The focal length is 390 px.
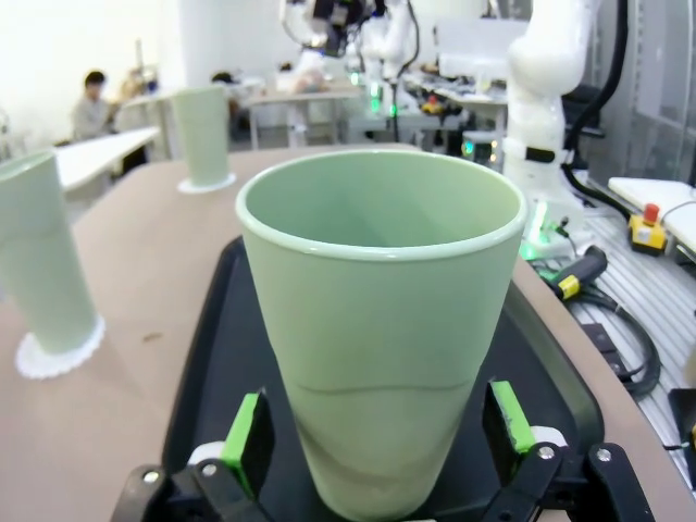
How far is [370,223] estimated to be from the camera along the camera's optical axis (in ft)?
0.524

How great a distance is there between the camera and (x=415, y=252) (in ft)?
0.256

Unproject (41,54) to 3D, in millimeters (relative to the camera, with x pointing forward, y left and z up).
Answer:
(3103, 3623, 2510)

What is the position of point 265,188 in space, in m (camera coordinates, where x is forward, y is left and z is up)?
(0.127, 0.028, 0.026)

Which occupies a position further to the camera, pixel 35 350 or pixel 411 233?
pixel 35 350

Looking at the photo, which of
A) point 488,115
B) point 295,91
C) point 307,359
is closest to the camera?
point 307,359

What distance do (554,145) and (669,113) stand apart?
3.075 metres

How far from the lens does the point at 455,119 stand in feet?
6.508

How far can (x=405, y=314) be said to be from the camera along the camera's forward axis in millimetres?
85

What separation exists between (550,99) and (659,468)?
0.597 meters

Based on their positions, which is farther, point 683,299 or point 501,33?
point 501,33

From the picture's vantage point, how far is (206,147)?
1.841ft

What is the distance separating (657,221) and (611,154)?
10.588ft

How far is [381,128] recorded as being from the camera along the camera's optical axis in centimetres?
190.6

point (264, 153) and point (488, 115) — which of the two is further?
point (488, 115)

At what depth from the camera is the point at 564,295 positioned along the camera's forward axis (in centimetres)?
52.7

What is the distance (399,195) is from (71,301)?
0.273 meters

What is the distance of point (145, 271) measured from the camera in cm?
38.4

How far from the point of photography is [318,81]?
175.0 centimetres

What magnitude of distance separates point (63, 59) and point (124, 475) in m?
5.055

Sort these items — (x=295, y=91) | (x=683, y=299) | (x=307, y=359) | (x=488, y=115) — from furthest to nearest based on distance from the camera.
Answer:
(x=488, y=115), (x=295, y=91), (x=683, y=299), (x=307, y=359)

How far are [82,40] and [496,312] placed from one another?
5023 millimetres

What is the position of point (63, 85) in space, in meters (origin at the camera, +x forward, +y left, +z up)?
(3.381, 3.330, 2.129)
